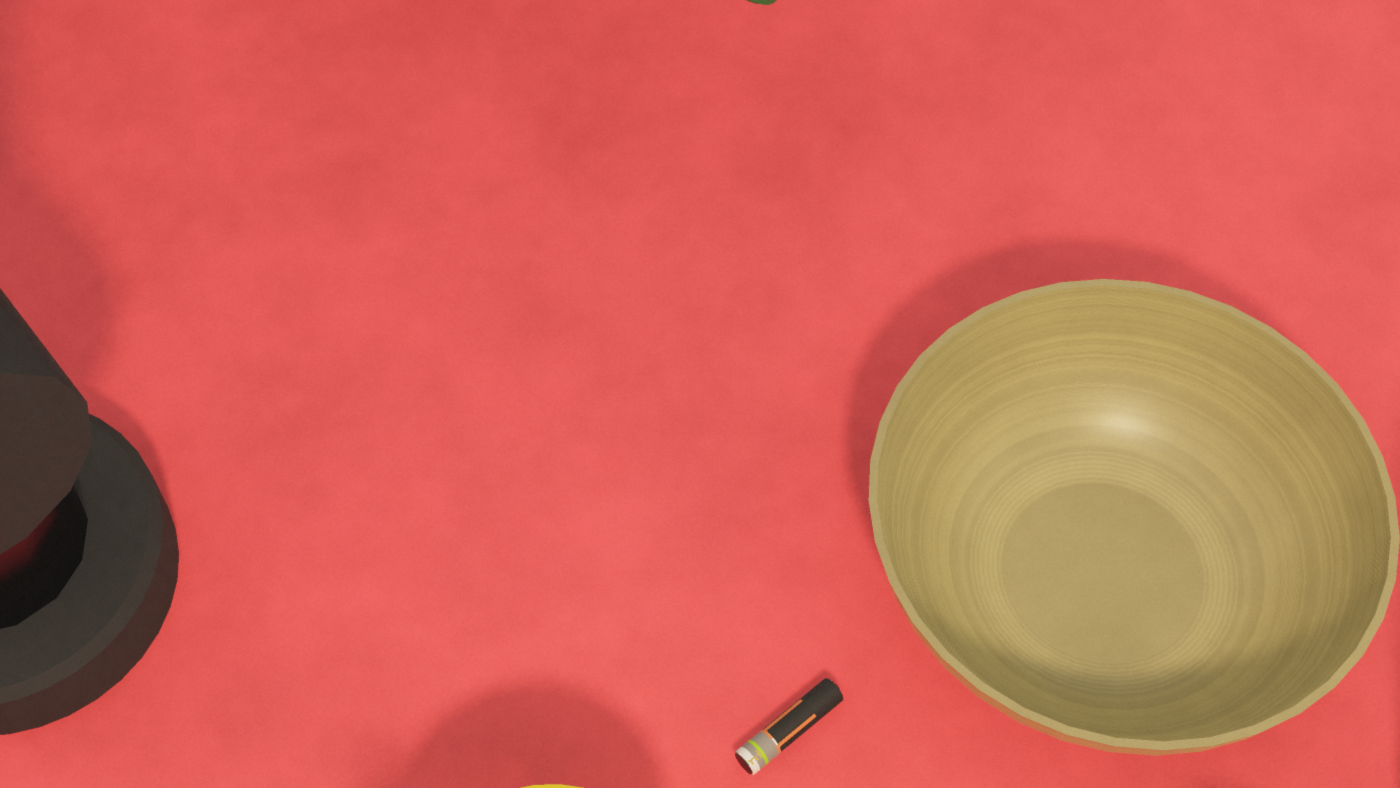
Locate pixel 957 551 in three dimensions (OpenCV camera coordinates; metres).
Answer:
(0.097, 0.059, 0.747)

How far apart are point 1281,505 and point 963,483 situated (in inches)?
4.65

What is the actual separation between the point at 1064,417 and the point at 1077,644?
3.58 inches

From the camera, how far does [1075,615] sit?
740 millimetres

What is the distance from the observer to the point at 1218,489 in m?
0.759

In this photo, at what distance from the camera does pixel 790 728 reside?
711mm

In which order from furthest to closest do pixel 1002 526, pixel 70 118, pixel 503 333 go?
pixel 70 118 > pixel 503 333 > pixel 1002 526

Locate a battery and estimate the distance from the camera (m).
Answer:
(789, 726), 0.712 m

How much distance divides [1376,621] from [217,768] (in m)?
0.409

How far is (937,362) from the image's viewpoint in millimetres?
734

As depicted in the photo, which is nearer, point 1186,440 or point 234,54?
point 1186,440

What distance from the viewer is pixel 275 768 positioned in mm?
714

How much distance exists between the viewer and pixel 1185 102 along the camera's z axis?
0.867 meters

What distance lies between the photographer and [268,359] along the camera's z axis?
2.628ft

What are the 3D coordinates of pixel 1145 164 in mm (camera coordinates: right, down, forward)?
(190, -98, 850)

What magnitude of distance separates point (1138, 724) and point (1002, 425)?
0.420ft

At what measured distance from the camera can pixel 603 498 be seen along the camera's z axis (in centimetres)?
76.9

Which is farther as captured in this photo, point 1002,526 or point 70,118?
point 70,118
